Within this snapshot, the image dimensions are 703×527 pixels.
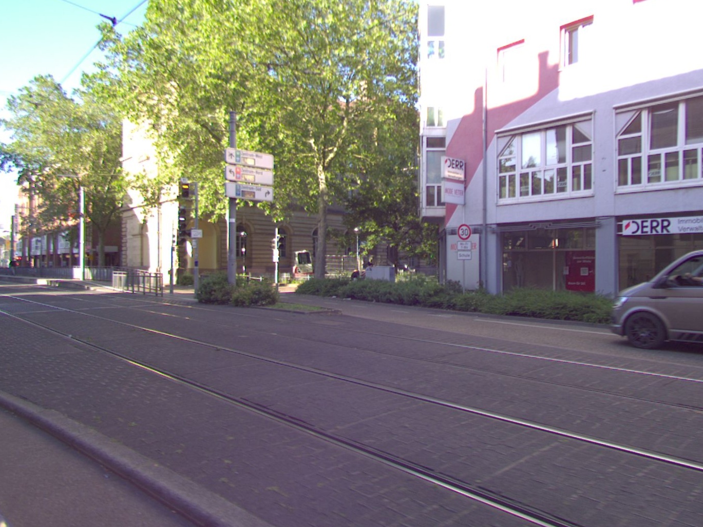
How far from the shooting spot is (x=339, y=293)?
78.0 ft

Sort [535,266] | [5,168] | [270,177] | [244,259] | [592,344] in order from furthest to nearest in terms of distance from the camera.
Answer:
1. [5,168]
2. [244,259]
3. [535,266]
4. [270,177]
5. [592,344]

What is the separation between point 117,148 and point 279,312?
145 ft

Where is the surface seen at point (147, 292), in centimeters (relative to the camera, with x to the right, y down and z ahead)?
(-923, 126, 2413)

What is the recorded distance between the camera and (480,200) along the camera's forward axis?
1926 cm

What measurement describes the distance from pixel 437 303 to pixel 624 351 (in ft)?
33.3

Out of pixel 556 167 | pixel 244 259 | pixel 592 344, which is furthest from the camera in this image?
pixel 244 259

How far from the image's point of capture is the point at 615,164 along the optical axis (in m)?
15.4

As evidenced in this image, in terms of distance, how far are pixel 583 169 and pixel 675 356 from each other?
31.8 ft

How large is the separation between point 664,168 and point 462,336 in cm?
955

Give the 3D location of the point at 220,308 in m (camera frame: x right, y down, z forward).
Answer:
(-3.88, 1.30, 15.62)

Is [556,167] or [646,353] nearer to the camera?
[646,353]

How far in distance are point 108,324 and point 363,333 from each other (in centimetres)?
579

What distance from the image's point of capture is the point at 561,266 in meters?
20.7

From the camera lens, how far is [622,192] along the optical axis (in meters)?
15.3

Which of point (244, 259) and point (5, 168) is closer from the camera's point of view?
point (244, 259)

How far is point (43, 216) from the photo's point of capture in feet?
190

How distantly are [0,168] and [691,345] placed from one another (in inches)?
2236

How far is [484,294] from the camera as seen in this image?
18305 millimetres

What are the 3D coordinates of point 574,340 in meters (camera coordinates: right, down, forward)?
(4.44, 1.49, 9.89)

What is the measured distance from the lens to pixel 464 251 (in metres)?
18.1

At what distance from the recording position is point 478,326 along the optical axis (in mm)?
12631
